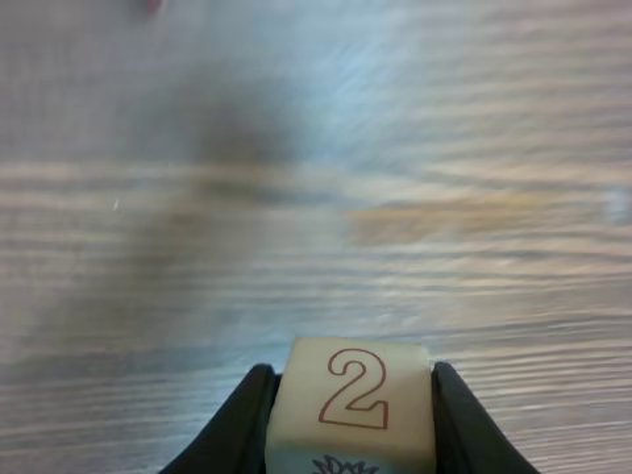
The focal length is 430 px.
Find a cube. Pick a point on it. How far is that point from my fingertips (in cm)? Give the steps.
Where the fingertips would meet: at (334, 389), depth ≈ 9.5 cm
Cube: at (350, 427), depth ≈ 7.2 cm
Forward = object depth - fingertip depth = 7.2 - 9.5 = -2.3 cm
Right of the fingertips ≈ 0.3 cm
Down from the fingertips ≈ -0.2 cm
Distance = sqrt(forward^2 + right^2 + down^2) = sqrt((-2.3)^2 + 0.3^2 + (-0.2)^2) = 2.3 cm
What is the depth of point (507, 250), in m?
0.19
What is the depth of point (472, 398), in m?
0.07
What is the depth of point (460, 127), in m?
0.17
